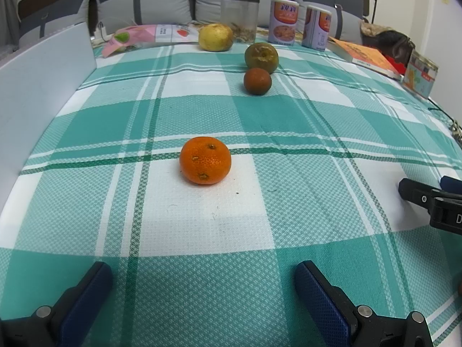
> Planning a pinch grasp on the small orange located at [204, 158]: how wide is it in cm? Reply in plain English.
From the image, the width of the small orange located at [204, 158] is estimated at 3.2 cm.
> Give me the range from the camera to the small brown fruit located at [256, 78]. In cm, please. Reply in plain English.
From the viewpoint of this photo, the small brown fruit located at [256, 78] is 20.4 cm away.
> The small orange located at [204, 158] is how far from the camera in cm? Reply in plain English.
The distance from the camera to the small orange located at [204, 158] is 13.0 cm.
